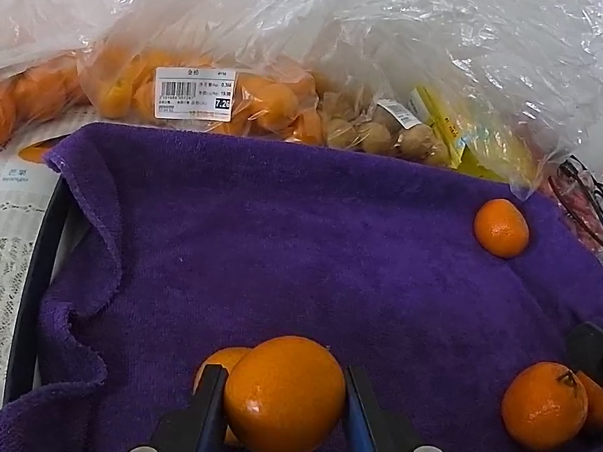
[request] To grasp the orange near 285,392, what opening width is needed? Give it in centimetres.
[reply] 2.9 cm.
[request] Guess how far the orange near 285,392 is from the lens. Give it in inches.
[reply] 3.8 in.
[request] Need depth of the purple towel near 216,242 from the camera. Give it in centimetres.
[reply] 20.8 cm.
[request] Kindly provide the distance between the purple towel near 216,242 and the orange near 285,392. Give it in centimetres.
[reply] 12.3 cm.
